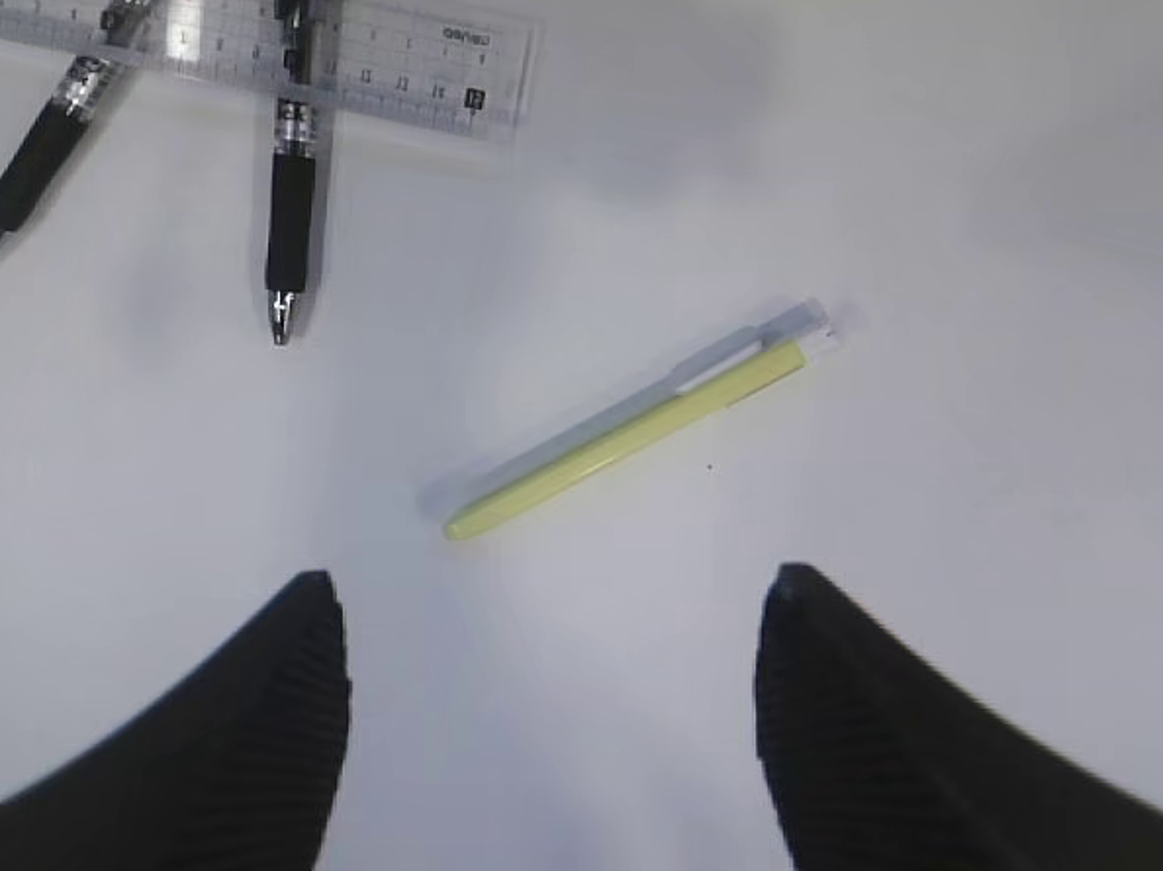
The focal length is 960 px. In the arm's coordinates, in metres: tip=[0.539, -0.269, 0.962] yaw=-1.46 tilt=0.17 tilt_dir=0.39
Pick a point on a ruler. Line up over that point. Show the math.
Ruler: at (435, 63)
Where the gripper would land: (560, 331)
Error right in the picture ≈ -0.034 m
Error up in the picture ≈ 0.074 m
Picture right, in the arm's axes = (cos(yaw), sin(yaw)) = (cos(-1.46), sin(-1.46)) = (0.111, -0.994)
Picture up, in the arm's axes = (-sin(yaw), cos(yaw)) = (0.994, 0.111)
Move = error right * picture right + error up * picture up = -0.034 * (0.111, -0.994) + 0.074 * (0.994, 0.111) = (0.070, 0.042) m
Goal = tip + move = (0.539, -0.269) + (0.070, 0.042) = (0.609, -0.227) m
Distance to move = sqrt(0.070^2 + 0.042^2) = 0.082 m
Lined up already (within 0.02 m)? 0.082 >= 0.02, so no
